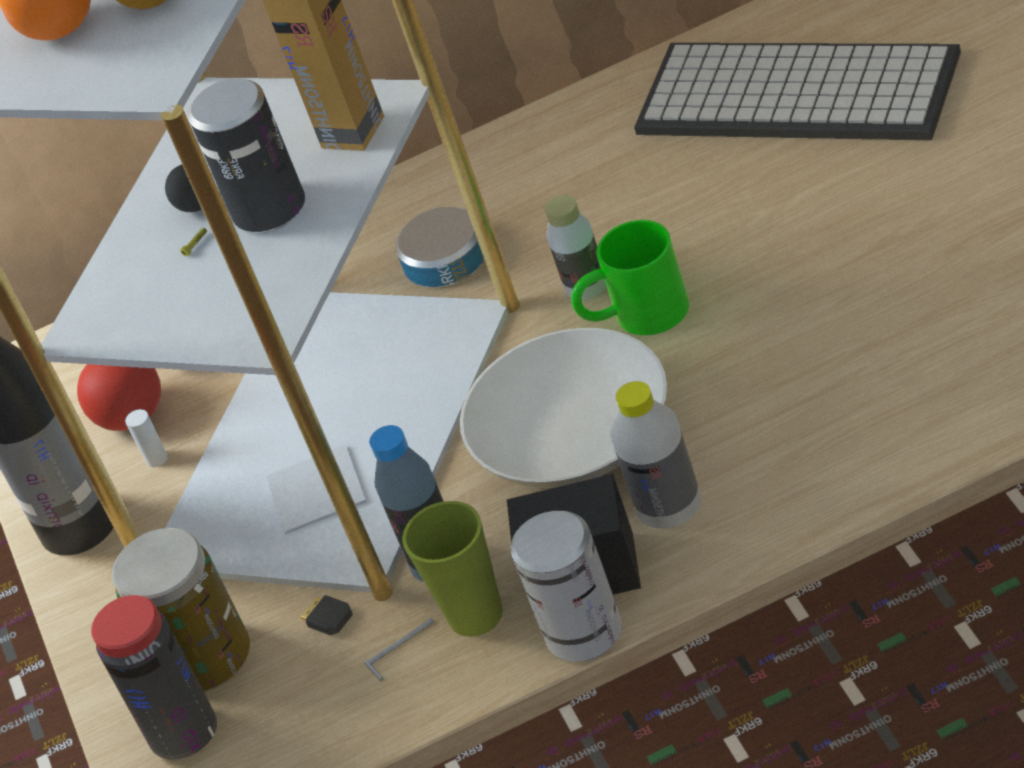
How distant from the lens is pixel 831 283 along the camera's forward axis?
102.55 inches

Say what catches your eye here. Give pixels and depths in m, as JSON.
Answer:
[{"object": "can", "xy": [566, 586], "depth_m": 2.292}, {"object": "cup", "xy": [455, 565], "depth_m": 2.337}]

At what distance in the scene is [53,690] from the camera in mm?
3635

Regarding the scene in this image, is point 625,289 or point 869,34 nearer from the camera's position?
point 625,289

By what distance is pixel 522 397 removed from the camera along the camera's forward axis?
8.475 feet

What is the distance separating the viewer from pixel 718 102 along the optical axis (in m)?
2.803

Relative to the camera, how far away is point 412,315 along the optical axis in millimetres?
2710

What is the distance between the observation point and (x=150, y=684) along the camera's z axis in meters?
2.325

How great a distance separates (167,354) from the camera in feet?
7.662

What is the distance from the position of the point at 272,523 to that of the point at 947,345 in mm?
621

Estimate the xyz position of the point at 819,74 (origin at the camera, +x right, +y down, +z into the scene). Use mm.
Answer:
(302, -303, 2794)

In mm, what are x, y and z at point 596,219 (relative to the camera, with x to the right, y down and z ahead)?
(82, -159, 2753)

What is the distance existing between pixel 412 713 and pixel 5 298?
479 mm

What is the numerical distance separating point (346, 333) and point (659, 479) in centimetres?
44.2

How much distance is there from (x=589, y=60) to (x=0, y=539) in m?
1.267

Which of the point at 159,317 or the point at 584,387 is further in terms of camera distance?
the point at 584,387

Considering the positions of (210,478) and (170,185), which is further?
(210,478)

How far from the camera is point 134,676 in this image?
7.599 feet
